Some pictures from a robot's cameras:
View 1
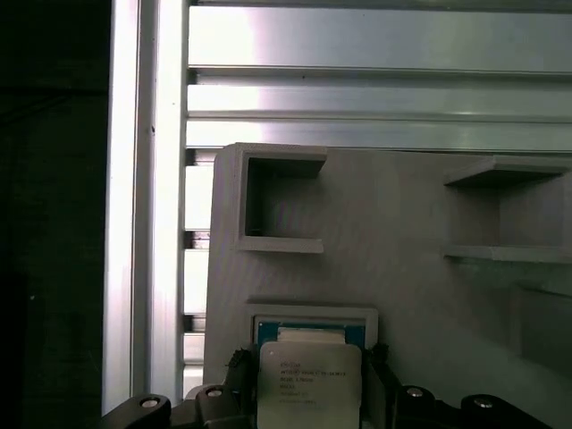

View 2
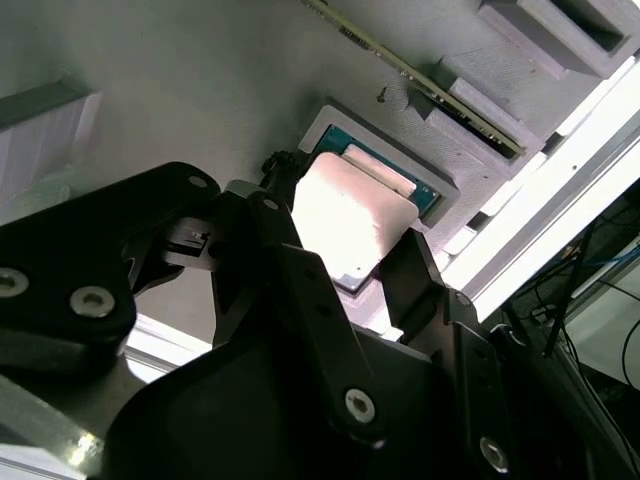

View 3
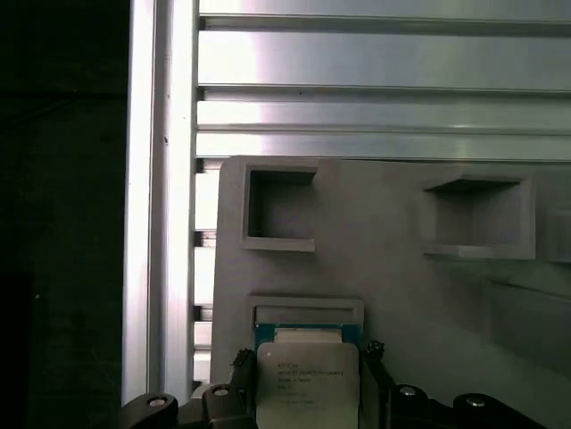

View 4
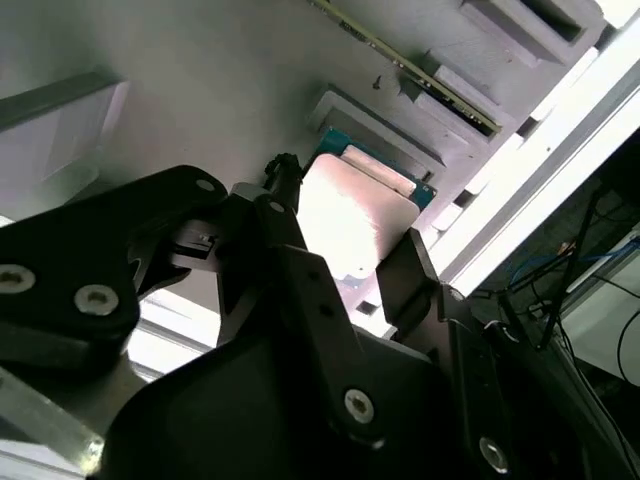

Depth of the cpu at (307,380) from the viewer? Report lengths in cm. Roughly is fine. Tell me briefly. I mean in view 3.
15 cm from the camera.
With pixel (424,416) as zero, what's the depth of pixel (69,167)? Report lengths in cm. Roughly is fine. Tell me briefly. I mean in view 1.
The gap is 89 cm.
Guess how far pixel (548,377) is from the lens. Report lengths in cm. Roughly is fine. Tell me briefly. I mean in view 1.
16 cm from the camera.
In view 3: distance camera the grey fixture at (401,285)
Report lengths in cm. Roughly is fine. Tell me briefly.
Estimated at 19 cm.
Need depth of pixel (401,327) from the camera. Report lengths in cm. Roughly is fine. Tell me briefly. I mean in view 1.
16 cm from the camera.
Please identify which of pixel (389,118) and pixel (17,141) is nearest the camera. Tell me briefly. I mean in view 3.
Should be pixel (389,118).
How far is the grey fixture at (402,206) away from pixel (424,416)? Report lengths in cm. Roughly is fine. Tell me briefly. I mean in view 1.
The distance is about 9 cm.
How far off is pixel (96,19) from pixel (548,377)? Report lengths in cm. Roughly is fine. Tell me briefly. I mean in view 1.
Looks like 125 cm.
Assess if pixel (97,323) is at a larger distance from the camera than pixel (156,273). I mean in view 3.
Yes
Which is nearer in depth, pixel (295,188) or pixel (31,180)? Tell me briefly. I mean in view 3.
Should be pixel (295,188).
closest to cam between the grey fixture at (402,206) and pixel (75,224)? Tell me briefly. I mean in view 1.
The grey fixture at (402,206) is closer.
